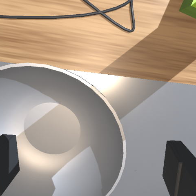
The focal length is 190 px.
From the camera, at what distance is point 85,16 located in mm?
225

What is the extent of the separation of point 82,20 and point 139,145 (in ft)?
0.59

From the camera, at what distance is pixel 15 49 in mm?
240

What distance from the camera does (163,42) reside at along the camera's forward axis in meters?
0.23

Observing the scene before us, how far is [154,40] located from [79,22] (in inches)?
3.63

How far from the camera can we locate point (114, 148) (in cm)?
23.0

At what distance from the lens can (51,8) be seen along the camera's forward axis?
22.5cm

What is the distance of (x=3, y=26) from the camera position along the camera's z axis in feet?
0.76

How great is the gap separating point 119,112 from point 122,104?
12mm

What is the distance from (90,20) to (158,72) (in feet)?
0.34

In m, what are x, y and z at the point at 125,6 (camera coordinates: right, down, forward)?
(0.031, -0.105, 0.220)

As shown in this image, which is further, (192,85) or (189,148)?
(189,148)

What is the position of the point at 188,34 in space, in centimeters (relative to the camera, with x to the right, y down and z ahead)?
(10.9, -7.6, 22.4)

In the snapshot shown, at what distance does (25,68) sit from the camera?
0.653 ft

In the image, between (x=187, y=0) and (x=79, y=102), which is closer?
(x=187, y=0)

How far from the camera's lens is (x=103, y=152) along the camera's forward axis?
9.77 inches
